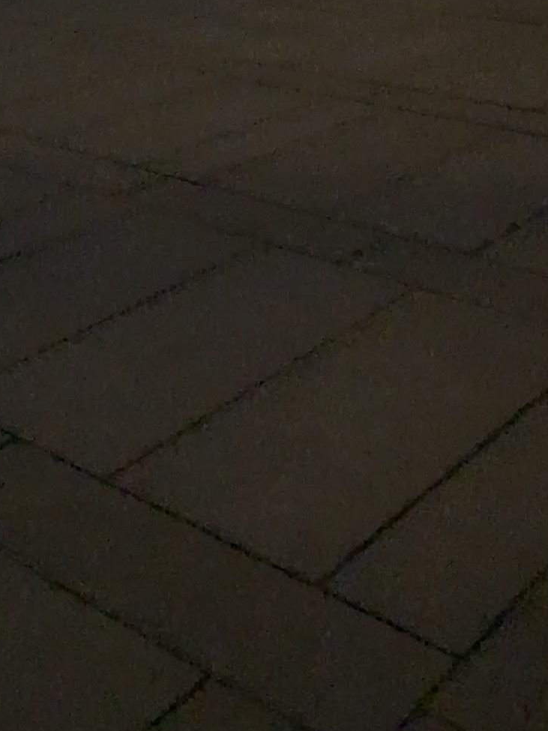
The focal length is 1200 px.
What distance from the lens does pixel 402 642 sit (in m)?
2.86

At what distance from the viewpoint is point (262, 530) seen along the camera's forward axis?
3.23 metres

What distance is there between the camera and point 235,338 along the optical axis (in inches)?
166

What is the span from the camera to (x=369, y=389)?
3912 millimetres

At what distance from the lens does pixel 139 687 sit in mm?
2708

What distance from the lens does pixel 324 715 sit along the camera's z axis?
264 cm

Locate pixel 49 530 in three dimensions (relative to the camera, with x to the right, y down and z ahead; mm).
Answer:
(-597, 433, 3219)

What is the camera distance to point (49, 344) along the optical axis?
417cm

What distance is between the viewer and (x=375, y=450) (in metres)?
3.59

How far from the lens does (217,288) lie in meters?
4.59
